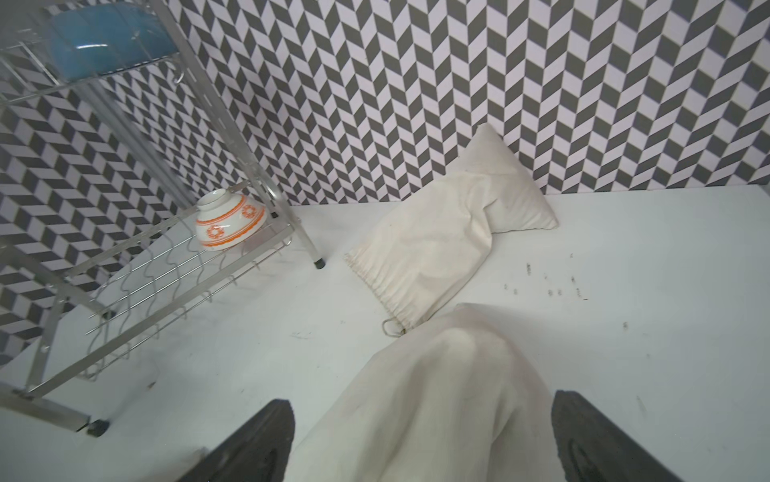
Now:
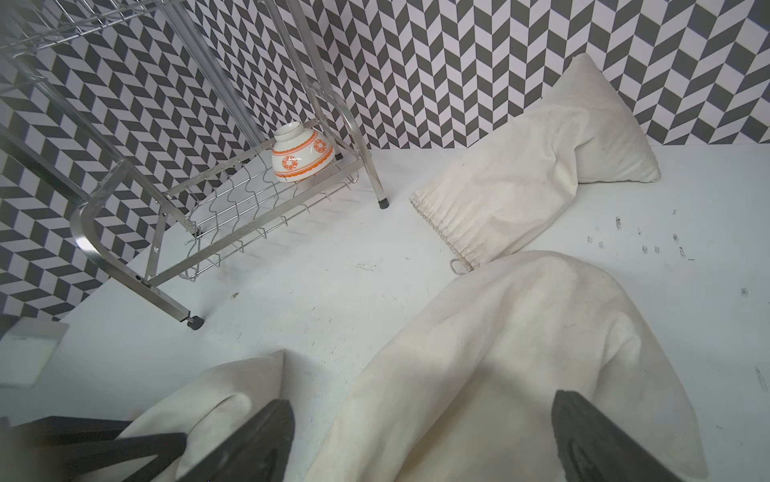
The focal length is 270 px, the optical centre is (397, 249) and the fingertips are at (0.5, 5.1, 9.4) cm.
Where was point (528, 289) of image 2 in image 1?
[437, 363]
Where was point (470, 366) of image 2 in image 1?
[385, 452]
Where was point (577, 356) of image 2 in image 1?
[474, 429]
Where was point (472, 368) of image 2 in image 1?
[388, 452]
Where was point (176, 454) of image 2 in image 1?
out of view
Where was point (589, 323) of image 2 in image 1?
[485, 394]
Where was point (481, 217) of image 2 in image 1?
[409, 275]
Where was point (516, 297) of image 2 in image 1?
[427, 372]
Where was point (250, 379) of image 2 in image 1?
out of view
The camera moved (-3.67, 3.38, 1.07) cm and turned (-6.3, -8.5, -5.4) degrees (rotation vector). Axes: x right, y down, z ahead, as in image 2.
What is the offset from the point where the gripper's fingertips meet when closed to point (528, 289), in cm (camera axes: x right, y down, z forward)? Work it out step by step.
Match in image 1: (437, 363)
Lens distortion: small
Without the rotation = (437, 363) rotated by (6.3, 8.5, 5.4) degrees = (467, 337)
Shift in x = 467 - 528 = -61 px
Pixels from centre = 467 - 397 = 70 px
Depth = (focal length × move right - pixels from centre × move ahead) / shift = (270 × (-3.67) - 70 × 1.07) / (-61) = (-990.9 - 74.9) / (-61) = -1065.8 / (-61) = 17.5 cm
Right of the camera ≈ 8.4 cm
Down from the camera ≈ 2.4 cm
Offset = (right, down, depth) - fingertips = (8.4, 2.4, 17.5) - (0.5, 5.1, 9.4) = (7.9, -2.7, 8.1) cm
Would the fingertips close on that exact spot? no
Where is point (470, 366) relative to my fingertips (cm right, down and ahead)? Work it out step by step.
Match in image 1: (385, 452)
Lens distortion: small
Without the rotation = (385, 452) rotated by (6.3, 8.5, 5.4) degrees = (408, 409)
Shift in x = 408 - 470 = -62 px
Pixels from centre = 408 - 397 = 11 px
Depth = (focal length × move right - pixels from centre × move ahead) / shift = (270 × (-3.67) - 11 × 1.07) / (-62) = (-990.9 - 11.77) / (-62) = -1002.67 / (-62) = 16.2 cm
Right of the camera ≈ 4.3 cm
Down from the camera ≈ 6.5 cm
Offset = (right, down, depth) - fingertips = (4.3, 6.5, 16.2) - (0.5, 5.1, 9.4) = (3.8, 1.4, 6.8) cm
Would the fingertips close on that exact spot? no
